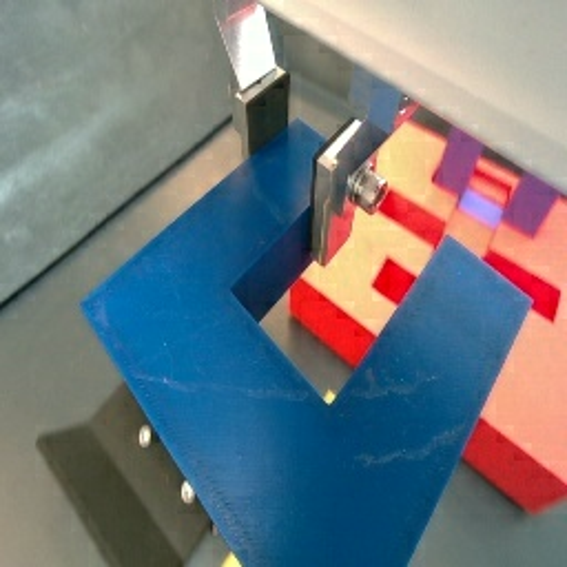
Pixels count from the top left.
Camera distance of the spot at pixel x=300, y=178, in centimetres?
14 cm

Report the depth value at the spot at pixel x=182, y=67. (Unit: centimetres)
46 cm

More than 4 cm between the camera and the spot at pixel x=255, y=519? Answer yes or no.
yes

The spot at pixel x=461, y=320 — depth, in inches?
4 in

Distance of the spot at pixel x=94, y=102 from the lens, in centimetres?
40 cm

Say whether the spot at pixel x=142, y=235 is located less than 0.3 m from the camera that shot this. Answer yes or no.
no

